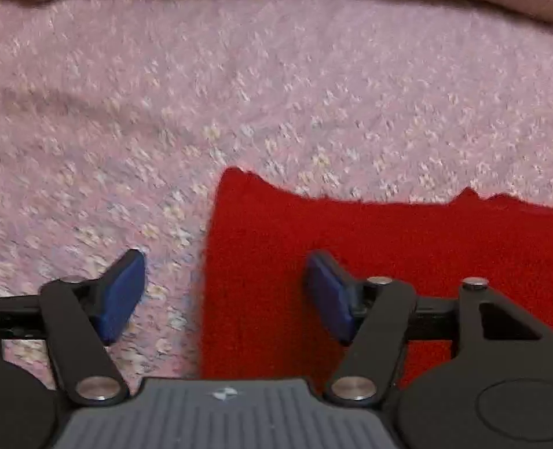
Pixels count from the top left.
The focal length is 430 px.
Of the pair the spot at pixel (549,6) and the spot at pixel (293,15), the one farther out is the spot at pixel (549,6).
Checking the spot at pixel (383,297) against the spot at pixel (26,57), the farther from the camera turns out to be the spot at pixel (26,57).
Along the camera's viewing axis, the spot at pixel (247,320) is 15.7 cm out.
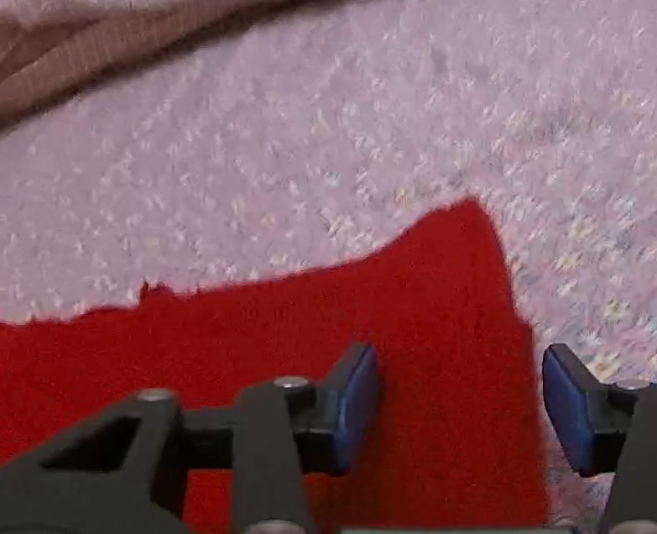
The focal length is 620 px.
Of the pair the spot at pixel (72,294) and the spot at pixel (87,129), the one farther out is the spot at pixel (87,129).
Checking the spot at pixel (425,193) against the spot at pixel (421,13), the farther from the camera turns out to be the spot at pixel (421,13).
Along the camera's viewing axis, the spot at pixel (273,353) is 19.7 cm out.
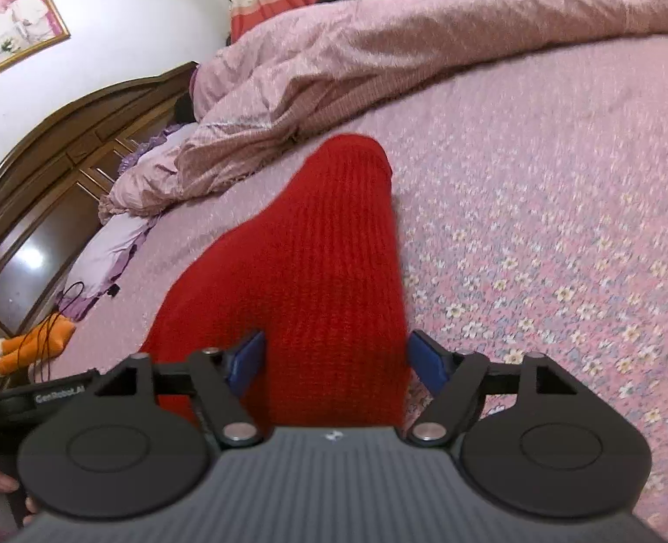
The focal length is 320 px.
Of the pair the spot at pixel (212,4) and the spot at pixel (539,344), the one farther out is the spot at pixel (212,4).
Checking the spot at pixel (393,194) against the spot at pixel (58,299), the farther from the camera turns out to be the spot at pixel (58,299).
Along the camera's viewing axis, the spot at pixel (530,78) is 35.1 cm out.
